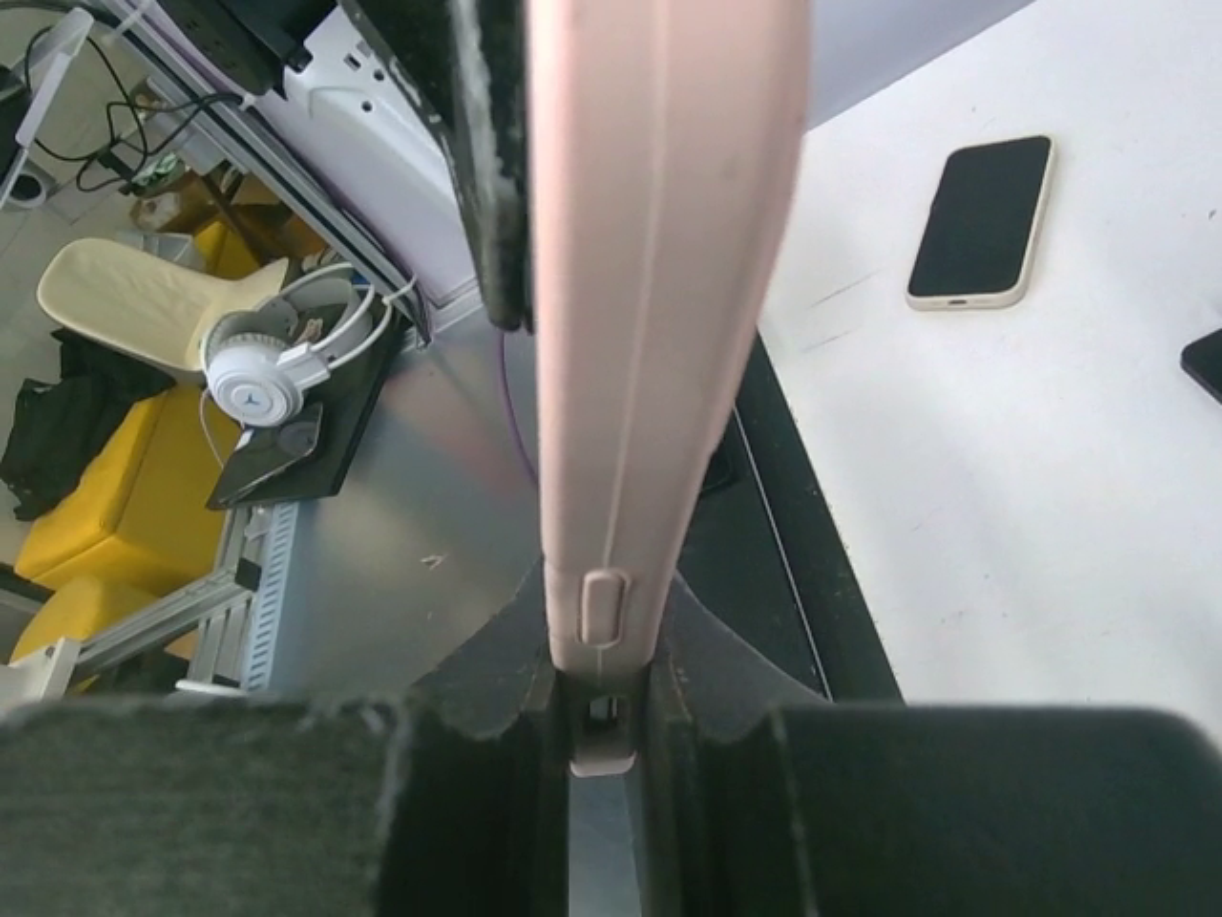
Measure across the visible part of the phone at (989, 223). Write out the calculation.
True span ≈ 7.6 cm
Opposite edges: (930, 211), (1037, 234)
Span in the image = √((1037 - 930)² + (234 - 211)²) = 109 px
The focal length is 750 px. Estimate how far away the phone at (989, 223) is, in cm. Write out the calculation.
Distance from the camera = focal length × true span / span in the image = 750 × 7.6 / 109 = 52.3 cm
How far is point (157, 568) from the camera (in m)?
2.067
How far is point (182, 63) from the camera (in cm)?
60.4
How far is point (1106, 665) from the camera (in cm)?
34.8
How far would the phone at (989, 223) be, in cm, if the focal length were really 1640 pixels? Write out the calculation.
Distance from the camera = focal length × true span / span in the image = 1640 × 7.6 / 109 = 114.3 cm
